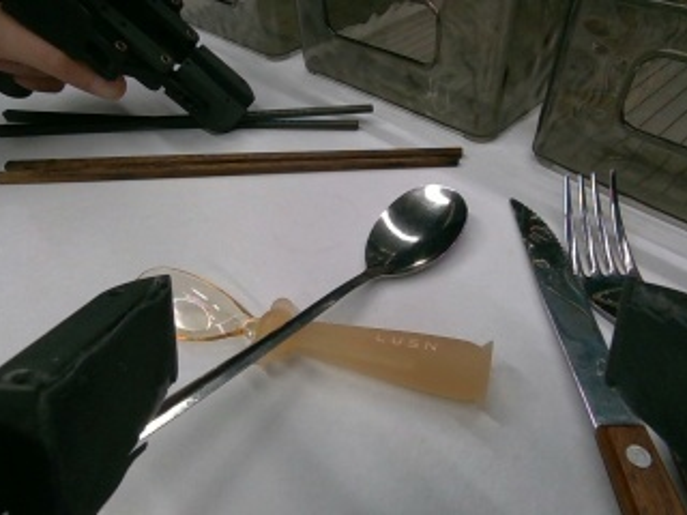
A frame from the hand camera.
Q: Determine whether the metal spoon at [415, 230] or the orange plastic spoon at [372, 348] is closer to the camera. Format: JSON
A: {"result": "orange plastic spoon"}
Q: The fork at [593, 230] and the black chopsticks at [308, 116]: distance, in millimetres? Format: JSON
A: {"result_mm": 163}
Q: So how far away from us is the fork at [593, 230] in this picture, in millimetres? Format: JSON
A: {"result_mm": 189}
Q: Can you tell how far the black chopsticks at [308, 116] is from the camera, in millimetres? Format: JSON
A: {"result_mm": 271}
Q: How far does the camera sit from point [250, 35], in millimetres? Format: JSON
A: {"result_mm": 338}
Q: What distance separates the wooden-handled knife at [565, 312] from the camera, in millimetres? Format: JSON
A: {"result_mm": 163}
